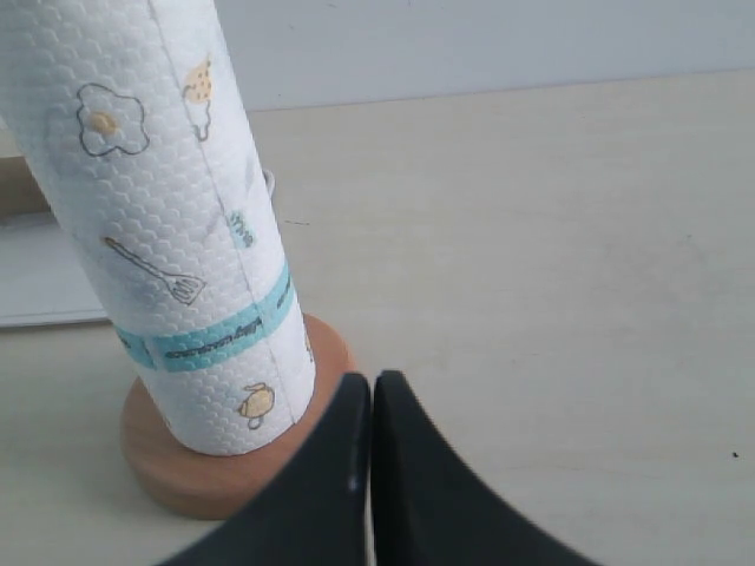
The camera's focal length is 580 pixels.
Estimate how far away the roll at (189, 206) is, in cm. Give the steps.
Real size: about 6.7 cm
Edges: (71, 242), (266, 183)
Apparent size = sqrt((266 - 71)^2 + (242 - 183)^2) = 204 px
Distance = focal length * real size / apparent size = 580 * 6.7 / 204 = 19.0 cm
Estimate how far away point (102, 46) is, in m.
0.15
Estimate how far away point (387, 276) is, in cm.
41.2
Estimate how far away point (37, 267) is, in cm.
47.2
